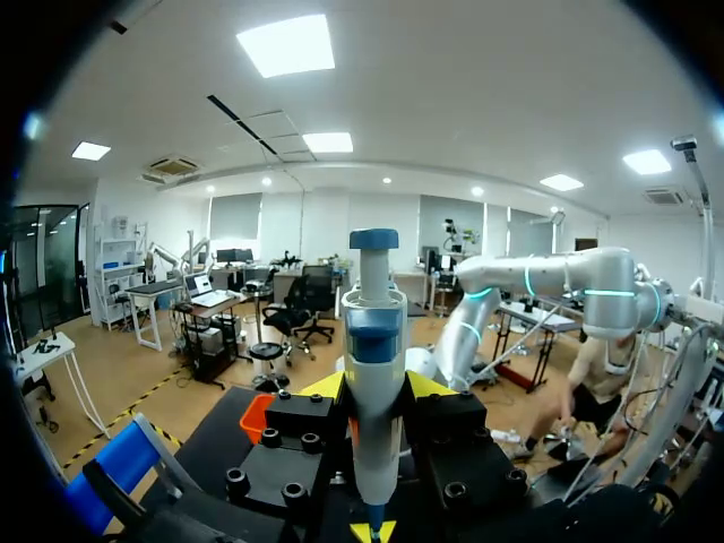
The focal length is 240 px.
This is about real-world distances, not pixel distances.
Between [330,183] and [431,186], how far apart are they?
203.0cm

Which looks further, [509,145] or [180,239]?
[180,239]

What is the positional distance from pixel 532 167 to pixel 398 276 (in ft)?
10.988

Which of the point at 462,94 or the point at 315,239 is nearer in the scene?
the point at 462,94

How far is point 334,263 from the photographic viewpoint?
410.6cm

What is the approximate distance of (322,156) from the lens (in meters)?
3.282

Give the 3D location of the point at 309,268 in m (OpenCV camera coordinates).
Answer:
(-0.932, -0.212, 3.363)

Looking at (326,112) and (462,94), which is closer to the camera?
(462,94)

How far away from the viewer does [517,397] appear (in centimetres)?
180.2

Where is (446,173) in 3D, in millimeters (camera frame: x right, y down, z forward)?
(1164, -1781, 3491)

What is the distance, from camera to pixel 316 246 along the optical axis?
5.094 m

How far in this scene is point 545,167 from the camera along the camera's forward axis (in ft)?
8.324

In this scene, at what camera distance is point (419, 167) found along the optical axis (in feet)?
11.380

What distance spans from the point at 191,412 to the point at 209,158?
3.447 metres

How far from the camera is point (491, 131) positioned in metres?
2.016

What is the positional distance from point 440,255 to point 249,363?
4.495 m

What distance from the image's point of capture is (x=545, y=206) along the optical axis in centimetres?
432.2

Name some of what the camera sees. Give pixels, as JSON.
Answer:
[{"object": "pipette", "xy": [372, 373]}]
